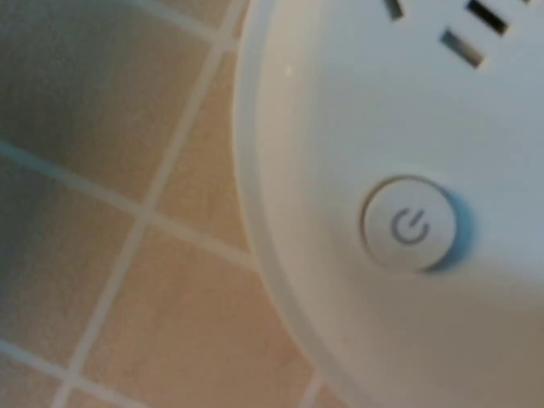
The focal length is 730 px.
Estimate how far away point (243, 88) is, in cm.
12.2
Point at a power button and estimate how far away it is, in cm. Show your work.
Pixel: (409, 223)
Opposite edges: (361, 223), (456, 223)
Size in the image = 456 - 361 = 95 px
Actual size ≈ 1.5 cm
Distance = focal length · actual size / size in the image = 730 · 1.5 / 95 = 11.5 cm
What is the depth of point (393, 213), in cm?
11.9
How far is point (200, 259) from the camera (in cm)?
15.4
